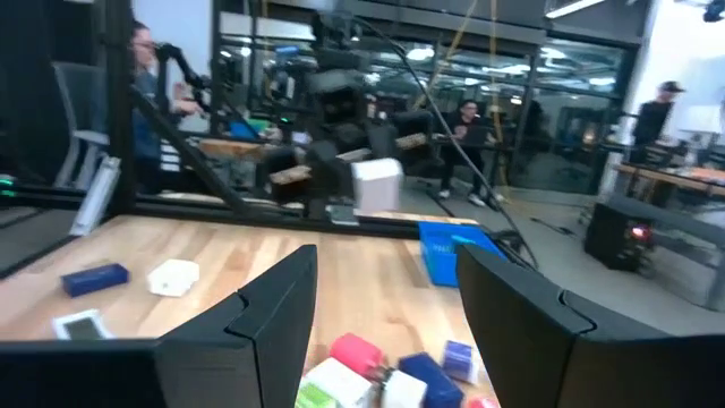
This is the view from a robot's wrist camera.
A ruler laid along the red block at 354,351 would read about 4.6 cm.
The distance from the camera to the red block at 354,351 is 34.3 cm.
